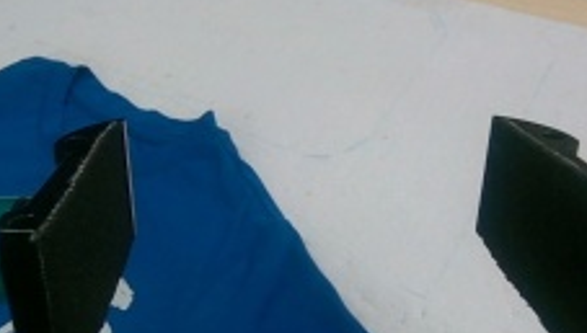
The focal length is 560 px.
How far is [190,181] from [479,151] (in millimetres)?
163

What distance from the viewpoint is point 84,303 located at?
3.18 inches

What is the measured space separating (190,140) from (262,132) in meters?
0.046

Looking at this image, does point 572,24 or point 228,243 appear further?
point 572,24

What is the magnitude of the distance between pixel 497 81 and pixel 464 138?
0.059 metres

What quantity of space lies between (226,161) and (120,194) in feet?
0.698

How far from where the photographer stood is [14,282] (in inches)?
2.72

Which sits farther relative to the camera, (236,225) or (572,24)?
(572,24)

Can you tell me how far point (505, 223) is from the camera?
102 mm

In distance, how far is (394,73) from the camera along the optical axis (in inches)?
14.83

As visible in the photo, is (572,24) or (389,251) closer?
(389,251)

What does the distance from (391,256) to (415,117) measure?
0.340 ft

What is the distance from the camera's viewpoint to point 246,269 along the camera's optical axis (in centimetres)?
26.9

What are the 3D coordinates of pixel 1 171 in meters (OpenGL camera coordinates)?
(-0.179, -0.003, -0.330)

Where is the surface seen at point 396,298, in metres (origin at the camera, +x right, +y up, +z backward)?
(0.047, -0.060, -0.262)

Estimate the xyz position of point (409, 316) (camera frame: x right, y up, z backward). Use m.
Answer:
(0.051, -0.067, -0.255)

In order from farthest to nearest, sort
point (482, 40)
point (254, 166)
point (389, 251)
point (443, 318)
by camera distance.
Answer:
1. point (482, 40)
2. point (254, 166)
3. point (389, 251)
4. point (443, 318)

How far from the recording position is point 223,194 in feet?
0.990

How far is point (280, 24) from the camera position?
1.405 ft

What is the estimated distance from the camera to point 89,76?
0.384 m

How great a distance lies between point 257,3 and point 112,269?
1.279ft

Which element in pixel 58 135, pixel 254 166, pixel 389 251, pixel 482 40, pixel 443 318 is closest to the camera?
pixel 443 318

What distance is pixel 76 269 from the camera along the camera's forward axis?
7.8 centimetres
